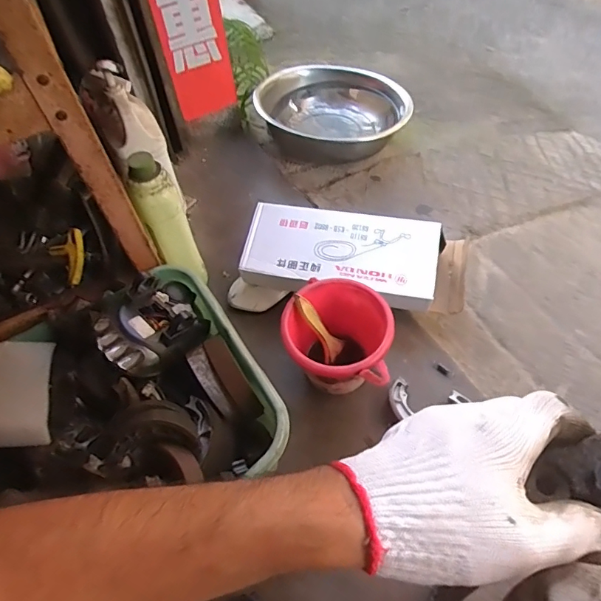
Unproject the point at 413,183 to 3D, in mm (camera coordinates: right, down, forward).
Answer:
(250, -260, 1018)

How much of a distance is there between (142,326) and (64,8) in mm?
725

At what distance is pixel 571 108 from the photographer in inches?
59.58

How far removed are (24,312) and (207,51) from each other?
667mm

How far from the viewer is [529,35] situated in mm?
1801

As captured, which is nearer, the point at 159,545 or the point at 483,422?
the point at 159,545

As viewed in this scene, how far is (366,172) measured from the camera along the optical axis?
1043 millimetres

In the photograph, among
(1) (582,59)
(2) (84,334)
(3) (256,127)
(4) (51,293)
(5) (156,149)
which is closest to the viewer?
(2) (84,334)

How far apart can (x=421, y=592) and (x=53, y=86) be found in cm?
67.7

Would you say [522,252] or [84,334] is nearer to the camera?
[84,334]

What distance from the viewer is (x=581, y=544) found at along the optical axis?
217mm

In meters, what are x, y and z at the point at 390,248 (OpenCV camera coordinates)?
(0.148, -0.086, 0.756)

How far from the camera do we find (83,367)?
22.82 inches

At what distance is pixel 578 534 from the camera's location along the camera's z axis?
217mm

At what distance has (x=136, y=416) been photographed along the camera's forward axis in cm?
51.5

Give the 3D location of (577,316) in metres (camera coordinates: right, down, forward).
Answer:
(0.491, 0.028, 0.814)

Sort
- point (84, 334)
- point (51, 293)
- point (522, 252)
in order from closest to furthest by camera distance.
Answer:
point (84, 334), point (51, 293), point (522, 252)

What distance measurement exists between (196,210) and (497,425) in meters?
0.846

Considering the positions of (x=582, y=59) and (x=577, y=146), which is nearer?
(x=577, y=146)

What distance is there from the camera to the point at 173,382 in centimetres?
81.7

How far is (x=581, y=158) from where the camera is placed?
1248 mm

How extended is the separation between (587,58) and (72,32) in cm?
171.4

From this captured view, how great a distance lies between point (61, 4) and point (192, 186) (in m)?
0.407
